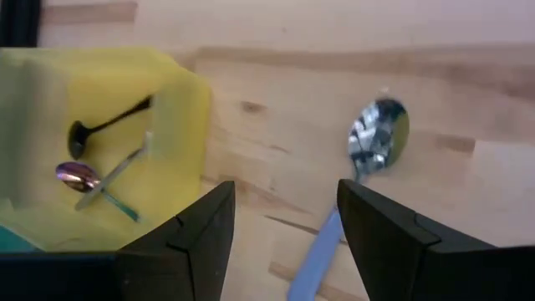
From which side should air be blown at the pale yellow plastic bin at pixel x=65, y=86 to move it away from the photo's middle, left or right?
right
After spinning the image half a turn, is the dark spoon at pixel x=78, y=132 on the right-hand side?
yes
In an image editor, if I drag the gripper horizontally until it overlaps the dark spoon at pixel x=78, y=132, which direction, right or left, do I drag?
left
